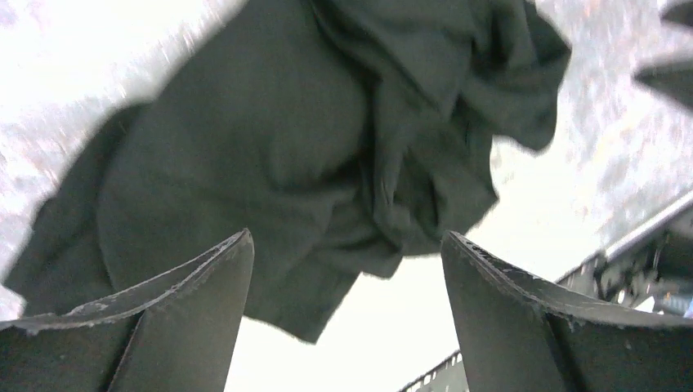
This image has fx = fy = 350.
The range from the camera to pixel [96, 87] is 235 mm.
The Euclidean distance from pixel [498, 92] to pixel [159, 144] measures 231 mm.
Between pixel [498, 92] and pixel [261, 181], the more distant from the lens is pixel [498, 92].
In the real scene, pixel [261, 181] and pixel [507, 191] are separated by 245 mm, point to point.
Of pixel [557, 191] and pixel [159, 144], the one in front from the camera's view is pixel [159, 144].
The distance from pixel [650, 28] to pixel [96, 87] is 527 mm.
